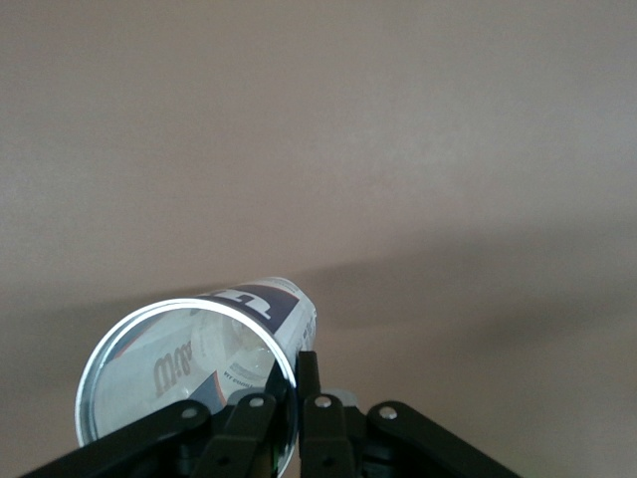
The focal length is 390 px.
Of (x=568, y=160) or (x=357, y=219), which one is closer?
(x=357, y=219)

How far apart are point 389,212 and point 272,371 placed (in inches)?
13.48

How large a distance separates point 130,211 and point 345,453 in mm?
378

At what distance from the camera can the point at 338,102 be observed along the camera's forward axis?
437 millimetres

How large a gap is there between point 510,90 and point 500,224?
0.170 meters

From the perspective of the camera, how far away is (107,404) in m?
0.155

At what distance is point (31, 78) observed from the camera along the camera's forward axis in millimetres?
369

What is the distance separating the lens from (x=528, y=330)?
20.30 inches

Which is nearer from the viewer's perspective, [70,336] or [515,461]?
[70,336]

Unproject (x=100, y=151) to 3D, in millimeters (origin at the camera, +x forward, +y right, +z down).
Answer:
(387, -224, -92)

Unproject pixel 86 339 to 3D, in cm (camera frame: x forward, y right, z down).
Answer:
(39.7, -24.4, 9.9)

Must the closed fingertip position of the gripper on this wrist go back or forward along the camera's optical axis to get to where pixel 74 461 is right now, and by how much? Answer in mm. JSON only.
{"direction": "back", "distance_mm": 74}

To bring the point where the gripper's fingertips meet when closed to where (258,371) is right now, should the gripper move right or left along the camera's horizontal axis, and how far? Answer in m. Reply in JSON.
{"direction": "left", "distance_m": 0.028}

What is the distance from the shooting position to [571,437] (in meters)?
0.545

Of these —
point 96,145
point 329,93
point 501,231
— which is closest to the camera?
point 96,145

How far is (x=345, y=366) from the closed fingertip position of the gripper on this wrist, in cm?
31.2

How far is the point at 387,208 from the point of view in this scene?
1.506 feet

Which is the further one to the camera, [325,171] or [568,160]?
[568,160]

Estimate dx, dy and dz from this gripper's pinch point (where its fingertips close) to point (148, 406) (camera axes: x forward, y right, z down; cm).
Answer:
(0.8, -6.7, 1.1)

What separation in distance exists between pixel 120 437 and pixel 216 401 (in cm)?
10.6

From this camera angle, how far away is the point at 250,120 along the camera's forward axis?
0.417 metres

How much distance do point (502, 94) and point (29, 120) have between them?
52.8 centimetres

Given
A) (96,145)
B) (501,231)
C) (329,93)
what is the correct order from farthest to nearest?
(501,231) > (329,93) > (96,145)

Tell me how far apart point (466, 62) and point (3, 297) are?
0.570m

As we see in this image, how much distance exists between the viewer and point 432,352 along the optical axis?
487mm

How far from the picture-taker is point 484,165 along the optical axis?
0.484m

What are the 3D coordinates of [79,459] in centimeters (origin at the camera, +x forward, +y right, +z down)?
(9.1, -5.7, 5.1)
